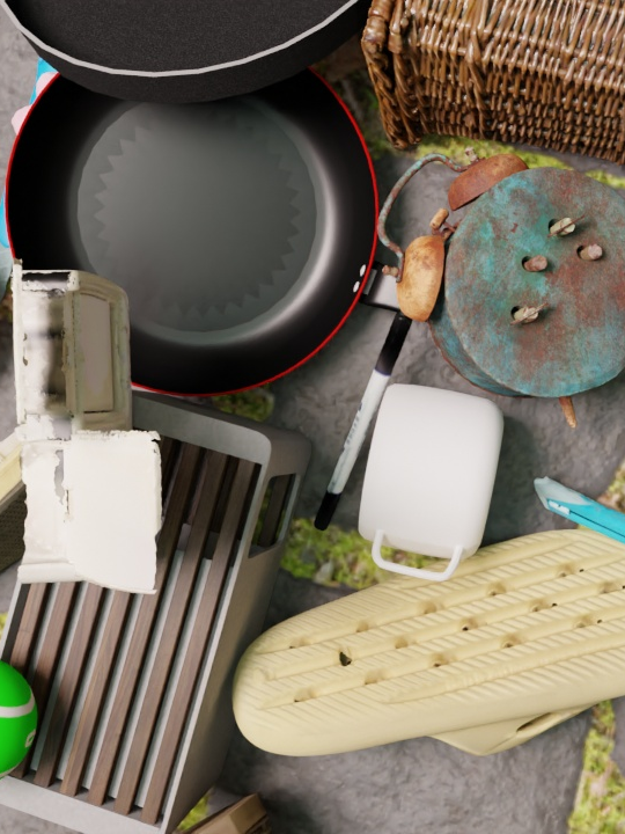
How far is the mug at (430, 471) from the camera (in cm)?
59.8
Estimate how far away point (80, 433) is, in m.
0.44
